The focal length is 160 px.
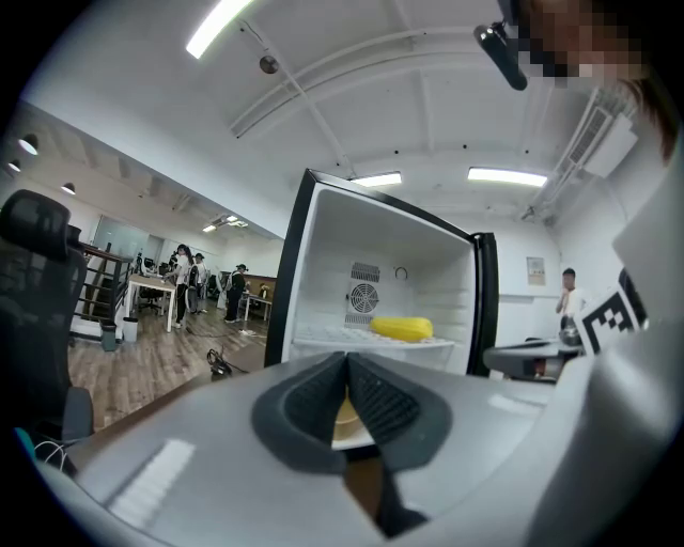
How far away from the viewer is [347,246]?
1.433 ft

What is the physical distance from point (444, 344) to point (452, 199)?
11.882 ft

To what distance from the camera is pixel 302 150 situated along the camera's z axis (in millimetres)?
2376

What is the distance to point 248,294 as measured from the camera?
4.09 meters

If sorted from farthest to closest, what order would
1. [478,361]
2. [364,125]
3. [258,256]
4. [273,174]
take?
[258,256] > [273,174] > [364,125] > [478,361]

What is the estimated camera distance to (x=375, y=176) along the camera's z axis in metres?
2.18

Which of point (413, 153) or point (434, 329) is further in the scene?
point (413, 153)

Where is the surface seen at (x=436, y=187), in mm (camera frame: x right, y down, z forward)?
(1774, -1648, 2661)

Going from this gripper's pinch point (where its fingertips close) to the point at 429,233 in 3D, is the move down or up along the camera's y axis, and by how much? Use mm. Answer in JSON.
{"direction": "up", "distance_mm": 136}

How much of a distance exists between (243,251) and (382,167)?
431.3cm

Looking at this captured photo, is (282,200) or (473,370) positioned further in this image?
(282,200)

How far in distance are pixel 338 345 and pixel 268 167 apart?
3616 millimetres

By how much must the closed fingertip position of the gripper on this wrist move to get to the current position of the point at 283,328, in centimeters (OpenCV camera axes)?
(-8.6, 1.9, 8.4)

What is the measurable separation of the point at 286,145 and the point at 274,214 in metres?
1.35

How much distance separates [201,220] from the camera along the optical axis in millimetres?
3571

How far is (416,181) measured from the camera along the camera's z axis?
104.35 inches

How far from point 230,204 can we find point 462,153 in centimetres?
378.1

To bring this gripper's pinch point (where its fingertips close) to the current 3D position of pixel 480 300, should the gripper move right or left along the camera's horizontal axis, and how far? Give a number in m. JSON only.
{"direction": "right", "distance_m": 0.298}

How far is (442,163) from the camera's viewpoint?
2.16m

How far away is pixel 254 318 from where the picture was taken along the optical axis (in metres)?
4.24

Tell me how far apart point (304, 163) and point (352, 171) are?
0.95 meters

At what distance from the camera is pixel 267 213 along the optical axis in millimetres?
2906

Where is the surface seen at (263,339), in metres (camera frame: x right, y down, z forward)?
(-1.611, 1.326, 2.865)

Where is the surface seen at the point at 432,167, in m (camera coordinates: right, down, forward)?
(1.504, -1.815, 2.282)

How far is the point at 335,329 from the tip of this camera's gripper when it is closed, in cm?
28.9

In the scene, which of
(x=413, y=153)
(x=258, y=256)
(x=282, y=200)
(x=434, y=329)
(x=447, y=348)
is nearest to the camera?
(x=447, y=348)

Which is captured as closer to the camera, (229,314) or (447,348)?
(447,348)
